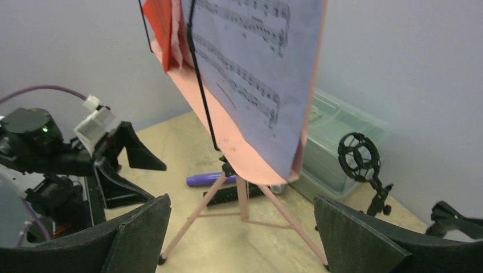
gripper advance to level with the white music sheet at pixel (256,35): 8 cm
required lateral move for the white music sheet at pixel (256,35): right
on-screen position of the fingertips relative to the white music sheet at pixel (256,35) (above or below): below
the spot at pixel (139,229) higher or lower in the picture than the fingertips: lower
